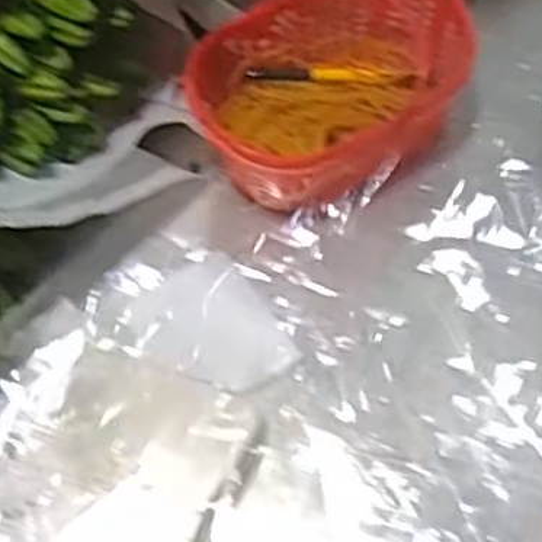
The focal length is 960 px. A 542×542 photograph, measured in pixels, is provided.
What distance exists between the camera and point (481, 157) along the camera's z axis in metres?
0.693

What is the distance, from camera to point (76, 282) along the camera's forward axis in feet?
2.188

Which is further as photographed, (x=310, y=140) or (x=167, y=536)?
(x=310, y=140)

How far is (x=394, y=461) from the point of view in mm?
618

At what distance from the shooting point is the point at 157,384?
63.9 cm

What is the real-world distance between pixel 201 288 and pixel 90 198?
9.8cm

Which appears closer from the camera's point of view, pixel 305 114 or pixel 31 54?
pixel 31 54

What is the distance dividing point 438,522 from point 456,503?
1.7 centimetres

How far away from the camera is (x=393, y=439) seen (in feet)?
2.047

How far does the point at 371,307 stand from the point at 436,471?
117 mm

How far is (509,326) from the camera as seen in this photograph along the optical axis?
64.8 centimetres

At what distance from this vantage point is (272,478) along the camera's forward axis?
2.002 feet

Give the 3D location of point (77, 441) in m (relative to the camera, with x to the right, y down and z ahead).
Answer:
(-0.126, 0.111, 0.634)

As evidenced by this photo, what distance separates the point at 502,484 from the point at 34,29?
0.407 m

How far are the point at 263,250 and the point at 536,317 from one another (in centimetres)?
19.1

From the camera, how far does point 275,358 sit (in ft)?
2.108

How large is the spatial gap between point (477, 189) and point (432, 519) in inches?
9.00

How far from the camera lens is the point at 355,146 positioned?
64.9 centimetres

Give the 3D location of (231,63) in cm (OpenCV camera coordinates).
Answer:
(-2.8, -15.1, 69.7)

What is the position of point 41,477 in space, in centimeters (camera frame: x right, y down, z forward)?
(-14.7, 13.2, 62.5)
